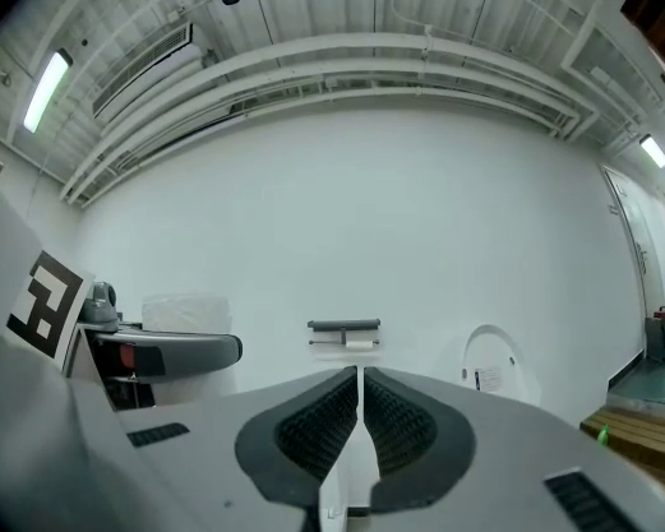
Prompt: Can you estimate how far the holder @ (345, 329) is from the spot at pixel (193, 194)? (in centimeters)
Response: 134.5 cm.

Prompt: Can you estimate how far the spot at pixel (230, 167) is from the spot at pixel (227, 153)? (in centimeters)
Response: 16.8 cm.

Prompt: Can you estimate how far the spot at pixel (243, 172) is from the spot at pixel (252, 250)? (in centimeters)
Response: 56.5 cm.

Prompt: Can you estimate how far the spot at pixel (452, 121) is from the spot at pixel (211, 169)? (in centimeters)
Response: 175.7 cm.

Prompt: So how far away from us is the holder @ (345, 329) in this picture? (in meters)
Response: 0.763 m.

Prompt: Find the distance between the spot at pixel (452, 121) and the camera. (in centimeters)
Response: 102.7 cm.

